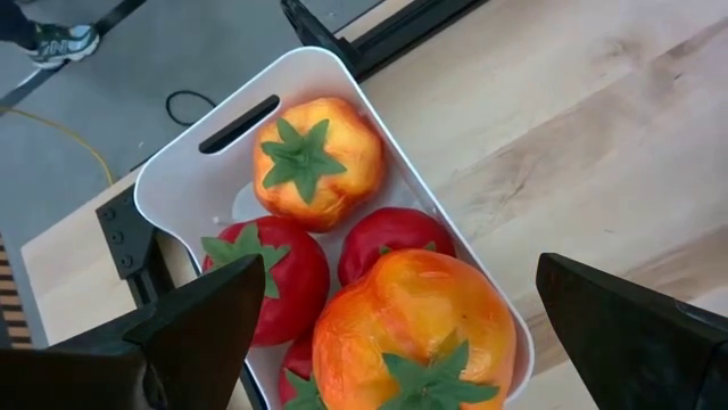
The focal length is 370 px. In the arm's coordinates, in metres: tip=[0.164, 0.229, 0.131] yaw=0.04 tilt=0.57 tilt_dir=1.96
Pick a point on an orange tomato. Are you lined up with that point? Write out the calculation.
Orange tomato: pixel (423, 301)
Spot straight below the gripper: (411, 274)
Offset right in the image ≈ 0.005 m
Offset up in the image ≈ -0.009 m
Image right, in the arm's axes = (cos(yaw), sin(yaw)) = (cos(0.04), sin(0.04)) = (0.999, 0.040)
Image up, in the arm's axes = (-sin(yaw), cos(yaw)) = (-0.040, 0.999)
Move = offset right · image right + offset up · image up = 0.005 · (0.999, 0.040) + (-0.009) · (-0.040, 0.999) = (0.005, -0.009) m
Goal = tip + move = (0.164, 0.229) + (0.005, -0.009) = (0.169, 0.220) m
Distance to move = √(0.005² + (-0.009)²) = 0.010 m
Lined up (within 0.02 m)? 0.010 < 0.02, so yes
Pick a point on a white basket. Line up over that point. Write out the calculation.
White basket: pixel (193, 191)
Spot straight below the gripper: (411, 274)
Offset right in the image ≈ -0.142 m
Offset up in the image ≈ 0.052 m
Image right, in the arm's axes = (cos(yaw), sin(yaw)) = (cos(0.04), sin(0.04)) = (0.999, 0.040)
Image up, in the arm's axes = (-sin(yaw), cos(yaw)) = (-0.040, 0.999)
Move = offset right · image right + offset up · image up = -0.142 · (0.999, 0.040) + 0.052 · (-0.040, 0.999) = (-0.144, 0.046) m
Goal = tip + move = (0.164, 0.229) + (-0.144, 0.046) = (0.020, 0.275) m
Distance to move = √((-0.144)² + 0.046²) = 0.151 m
Lined up before the move (within 0.02 m)? 0.151 ≥ 0.02, so no
